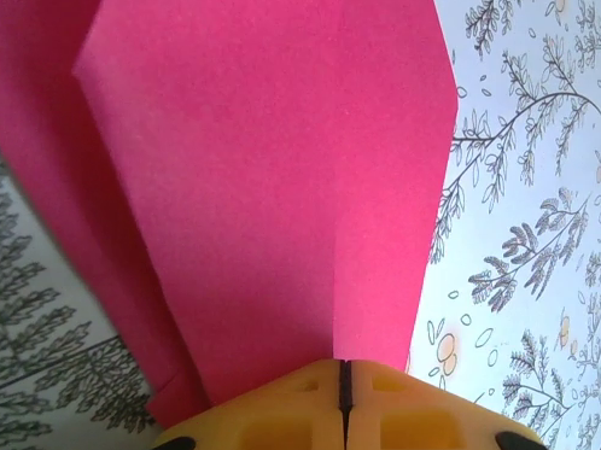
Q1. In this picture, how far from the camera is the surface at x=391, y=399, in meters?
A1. Roughly 0.073 meters from the viewpoint.

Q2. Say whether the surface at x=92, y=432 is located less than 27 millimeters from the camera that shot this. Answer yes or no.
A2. No.

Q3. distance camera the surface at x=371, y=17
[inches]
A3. Looks like 3.7 inches.

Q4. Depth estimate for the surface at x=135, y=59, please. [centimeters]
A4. Maybe 6.5 centimeters.

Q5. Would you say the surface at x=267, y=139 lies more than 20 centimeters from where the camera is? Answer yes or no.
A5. No.

